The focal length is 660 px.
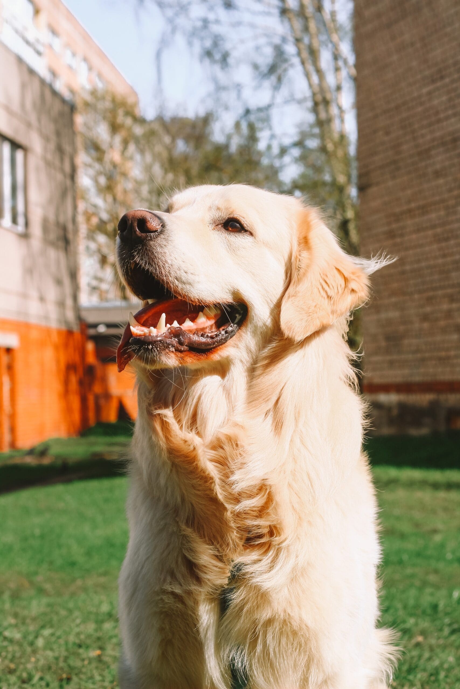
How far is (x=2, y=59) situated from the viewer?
52.9 feet

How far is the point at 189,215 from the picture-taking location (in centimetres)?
291

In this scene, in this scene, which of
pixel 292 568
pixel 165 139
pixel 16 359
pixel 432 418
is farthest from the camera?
pixel 165 139

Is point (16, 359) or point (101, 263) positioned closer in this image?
point (16, 359)

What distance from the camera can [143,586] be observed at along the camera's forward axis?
2412 millimetres

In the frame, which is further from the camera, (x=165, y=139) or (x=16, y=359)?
(x=165, y=139)

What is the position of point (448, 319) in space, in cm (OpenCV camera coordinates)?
(393, -46, 1187)

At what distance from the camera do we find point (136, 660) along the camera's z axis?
2.41 metres

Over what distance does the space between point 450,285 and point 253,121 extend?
28.5 ft

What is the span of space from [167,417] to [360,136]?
41.3ft

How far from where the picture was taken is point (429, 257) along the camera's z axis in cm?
1224

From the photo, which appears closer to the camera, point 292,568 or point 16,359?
point 292,568

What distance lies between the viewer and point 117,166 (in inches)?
1003

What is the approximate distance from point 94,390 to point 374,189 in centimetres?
1335

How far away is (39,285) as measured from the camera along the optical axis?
18.0 metres

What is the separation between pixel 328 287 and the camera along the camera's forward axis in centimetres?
276

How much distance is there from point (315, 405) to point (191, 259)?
77cm

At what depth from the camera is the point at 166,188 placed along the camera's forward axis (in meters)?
4.50

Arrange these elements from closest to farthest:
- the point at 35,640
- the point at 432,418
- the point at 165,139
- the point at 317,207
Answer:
the point at 317,207 < the point at 35,640 < the point at 432,418 < the point at 165,139

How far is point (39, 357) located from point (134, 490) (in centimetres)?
1617

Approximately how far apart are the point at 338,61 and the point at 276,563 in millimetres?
18199

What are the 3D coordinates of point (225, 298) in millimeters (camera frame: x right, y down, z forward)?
(-19, -192, 2732)

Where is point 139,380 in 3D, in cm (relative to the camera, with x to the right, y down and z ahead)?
(-38, 15, 278)
